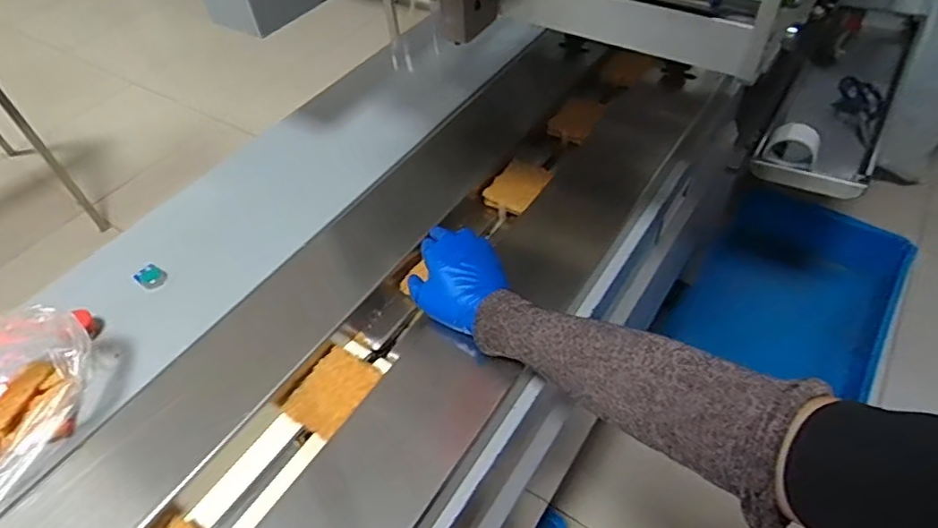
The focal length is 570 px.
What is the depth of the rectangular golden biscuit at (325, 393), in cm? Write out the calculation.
Endpoints: (359, 359), (302, 426)
True size ≈ 9.3 cm
Size in the image = sqrt((359 - 302)^2 + (426 - 359)^2) = 88 px
Distance = focal length * true size / size in the image = 570 * 9.3 / 88 = 60.2 cm
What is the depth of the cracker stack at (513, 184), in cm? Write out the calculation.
Endpoints: (537, 165), (496, 209)
True size ≈ 8.4 cm
Size in the image = sqrt((537 - 496)^2 + (209 - 165)^2) = 60 px
Distance = focal length * true size / size in the image = 570 * 8.4 / 60 = 79.8 cm
